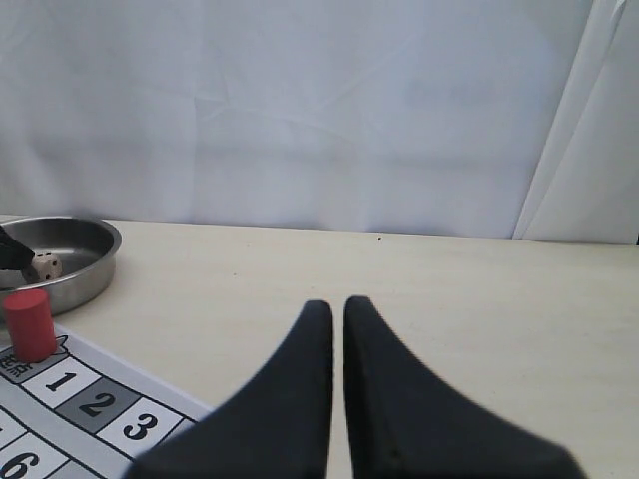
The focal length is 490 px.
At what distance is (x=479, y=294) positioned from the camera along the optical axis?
0.58m

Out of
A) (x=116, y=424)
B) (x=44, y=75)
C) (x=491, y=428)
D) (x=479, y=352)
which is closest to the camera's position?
(x=491, y=428)

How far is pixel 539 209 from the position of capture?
718mm

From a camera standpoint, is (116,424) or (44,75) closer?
(116,424)

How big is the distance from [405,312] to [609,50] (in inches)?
16.67

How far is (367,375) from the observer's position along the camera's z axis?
0.264 ft

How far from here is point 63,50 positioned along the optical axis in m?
0.62

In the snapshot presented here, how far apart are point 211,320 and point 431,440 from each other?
0.46 m

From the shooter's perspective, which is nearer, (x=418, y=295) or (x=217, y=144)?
(x=418, y=295)

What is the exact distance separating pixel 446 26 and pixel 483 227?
0.29 meters

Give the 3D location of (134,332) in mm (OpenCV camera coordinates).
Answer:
(-173, 106, 465)

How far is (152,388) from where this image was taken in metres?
0.40

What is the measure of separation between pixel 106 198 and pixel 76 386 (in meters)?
0.38

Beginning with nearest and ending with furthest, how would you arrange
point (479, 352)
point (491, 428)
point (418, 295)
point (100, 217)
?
point (491, 428) < point (479, 352) < point (418, 295) < point (100, 217)

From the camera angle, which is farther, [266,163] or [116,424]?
[266,163]

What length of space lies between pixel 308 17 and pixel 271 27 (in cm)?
4.7

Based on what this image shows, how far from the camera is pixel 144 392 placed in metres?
0.39

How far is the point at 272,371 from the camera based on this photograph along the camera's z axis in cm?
8.2

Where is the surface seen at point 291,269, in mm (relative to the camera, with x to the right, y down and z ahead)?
(-33, 62, 605)

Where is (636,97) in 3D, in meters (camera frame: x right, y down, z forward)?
(0.414, -0.159, 0.646)

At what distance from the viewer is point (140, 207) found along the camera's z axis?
2.342 ft

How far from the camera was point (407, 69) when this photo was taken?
0.64 m

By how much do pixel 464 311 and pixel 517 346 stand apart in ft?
0.22
